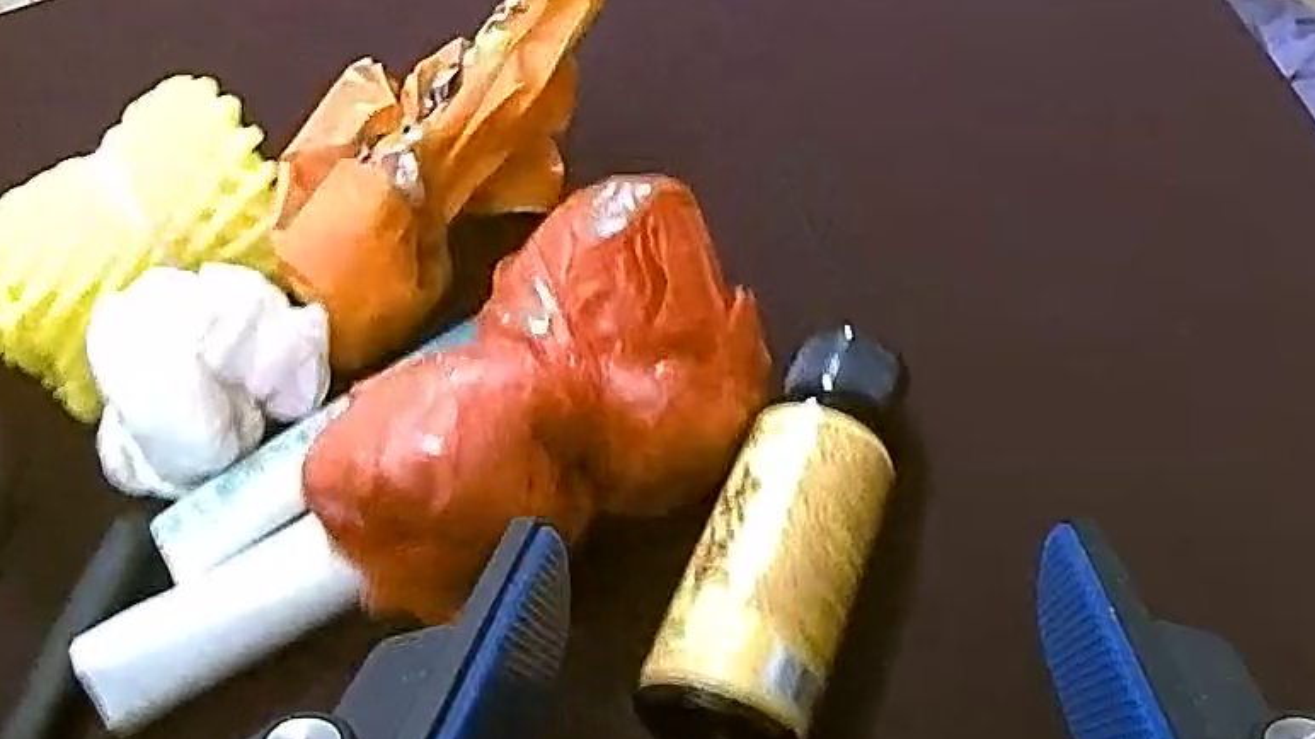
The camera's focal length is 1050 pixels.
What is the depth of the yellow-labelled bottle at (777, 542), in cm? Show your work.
True size: about 2.3 cm
Edge pixels: (709, 517), (861, 573)
Apparent size = sqrt((861 - 709)^2 + (573 - 517)^2) = 162 px
Depth = focal length * true size / apparent size = 1050 * 2.3 / 162 = 14.9 cm
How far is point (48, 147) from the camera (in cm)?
27.7
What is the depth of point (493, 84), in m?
0.193
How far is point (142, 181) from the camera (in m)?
0.180
